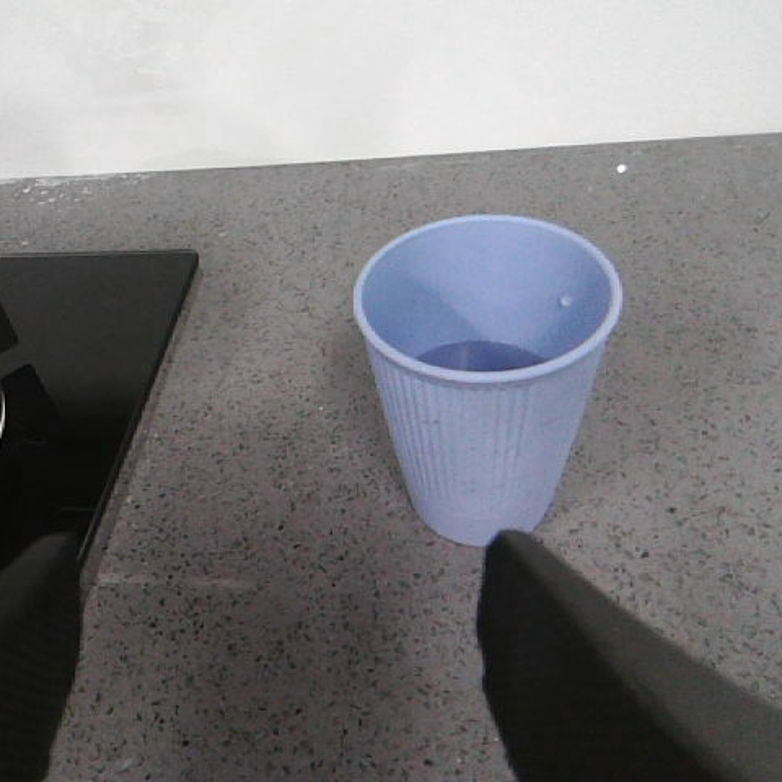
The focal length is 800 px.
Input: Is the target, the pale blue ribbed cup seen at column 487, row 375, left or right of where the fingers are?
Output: From what I can see, right.
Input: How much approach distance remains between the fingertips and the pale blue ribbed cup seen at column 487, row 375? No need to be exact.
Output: Approx. 5 in.
